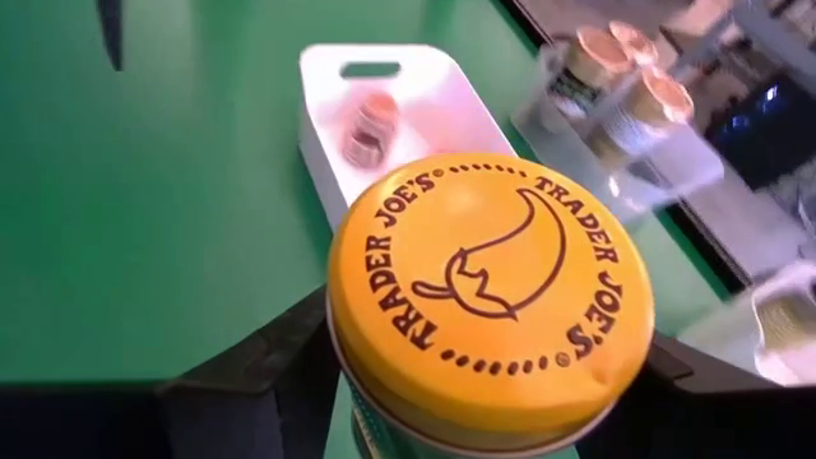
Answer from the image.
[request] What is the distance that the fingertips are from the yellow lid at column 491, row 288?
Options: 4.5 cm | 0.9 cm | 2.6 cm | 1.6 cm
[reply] 4.5 cm
